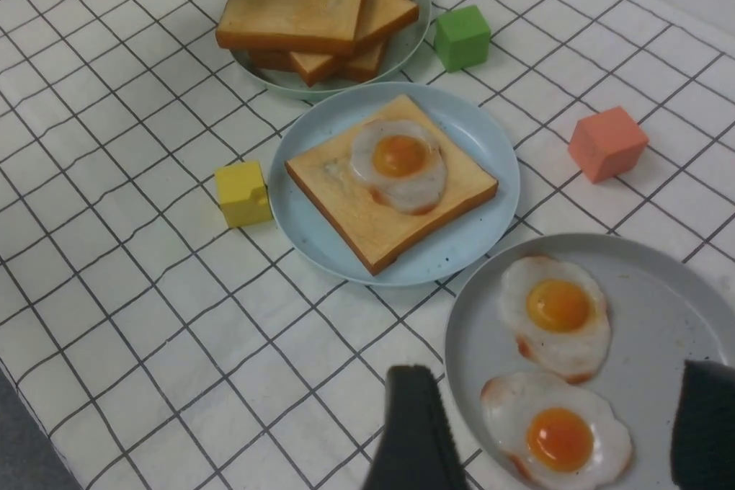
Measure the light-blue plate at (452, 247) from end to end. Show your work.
Physical size ≈ 18.8 cm
Endpoints: (268, 184), (519, 184)
Size in pixels = 519 - 268 = 251 px
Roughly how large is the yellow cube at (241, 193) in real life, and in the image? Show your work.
Physical size ≈ 4.7 cm
Endpoints: (236, 164), (248, 224)
Size in pixels = sqrt((248 - 236)^2 + (224 - 164)^2) = 61 px
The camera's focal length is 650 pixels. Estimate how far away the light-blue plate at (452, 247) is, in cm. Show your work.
Distance = focal length * physical size / size in pixels = 650 * 18.8 / 251 = 48.7 cm
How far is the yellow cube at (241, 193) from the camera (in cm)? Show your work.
Distance = focal length * physical size / size in pixels = 650 * 4.7 / 61 = 50.1 cm
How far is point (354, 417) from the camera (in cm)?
42.6
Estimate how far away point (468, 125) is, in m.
0.521
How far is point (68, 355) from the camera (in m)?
0.473
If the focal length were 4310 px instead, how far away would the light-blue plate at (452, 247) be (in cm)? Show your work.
Distance = focal length * physical size / size in pixels = 4310 * 18.8 / 251 = 322.8 cm
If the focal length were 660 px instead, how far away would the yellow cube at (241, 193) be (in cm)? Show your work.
Distance = focal length * physical size / size in pixels = 660 * 4.7 / 61 = 50.9 cm
